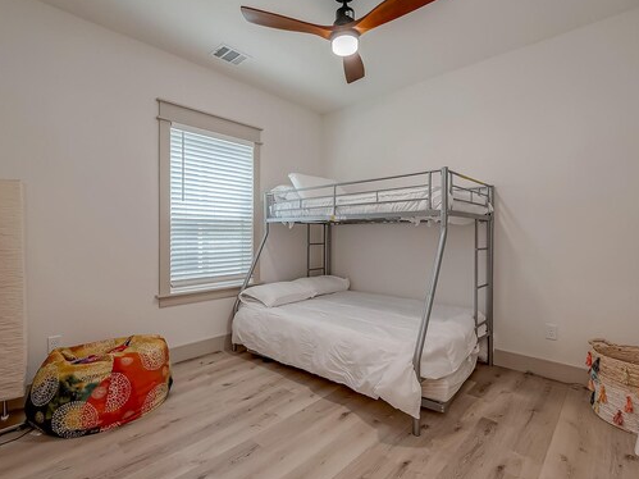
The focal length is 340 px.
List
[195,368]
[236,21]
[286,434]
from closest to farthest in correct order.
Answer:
1. [286,434]
2. [236,21]
3. [195,368]

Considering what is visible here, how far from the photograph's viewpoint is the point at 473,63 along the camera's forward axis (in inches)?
117

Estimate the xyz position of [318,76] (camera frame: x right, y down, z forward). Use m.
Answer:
(-0.01, -1.57, 3.23)

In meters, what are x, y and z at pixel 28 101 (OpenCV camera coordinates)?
(-1.90, -0.90, 2.20)

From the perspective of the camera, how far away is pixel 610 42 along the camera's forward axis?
7.71ft

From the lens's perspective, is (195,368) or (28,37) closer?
(28,37)

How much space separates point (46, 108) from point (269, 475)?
8.67 ft

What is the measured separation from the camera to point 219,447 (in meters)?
1.84

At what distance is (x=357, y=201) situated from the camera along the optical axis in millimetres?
2855

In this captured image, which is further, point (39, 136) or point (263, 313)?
point (263, 313)

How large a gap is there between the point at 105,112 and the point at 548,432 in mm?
3612

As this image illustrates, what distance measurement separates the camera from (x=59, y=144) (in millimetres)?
2319

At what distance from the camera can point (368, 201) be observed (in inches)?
109

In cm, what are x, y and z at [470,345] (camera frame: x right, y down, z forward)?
(107, 75, 240)

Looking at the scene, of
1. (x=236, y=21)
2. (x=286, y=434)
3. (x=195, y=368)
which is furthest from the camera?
(x=195, y=368)

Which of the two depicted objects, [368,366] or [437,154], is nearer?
[368,366]

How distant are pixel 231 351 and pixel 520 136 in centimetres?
317

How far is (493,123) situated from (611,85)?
2.55 ft

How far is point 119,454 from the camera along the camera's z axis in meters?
1.78

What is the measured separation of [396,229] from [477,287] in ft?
3.34

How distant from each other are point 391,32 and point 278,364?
2.84 metres

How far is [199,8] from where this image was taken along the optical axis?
2279 millimetres

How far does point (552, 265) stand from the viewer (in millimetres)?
2619
